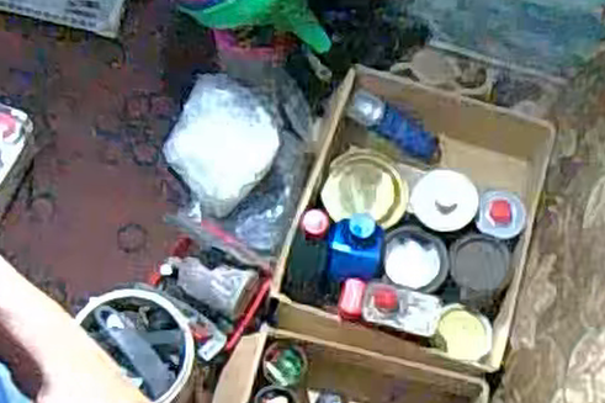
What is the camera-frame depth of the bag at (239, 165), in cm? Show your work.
Edge pixels: (238, 77), (238, 258)
Physical span parallel to the image plane ≈ 29.6 cm
Apparent span = 258 - 77 = 181 px
Focal length ≈ 900 px
Depth = focal length × physical span / apparent span = 900 × 29.6 / 181 = 147.2 cm
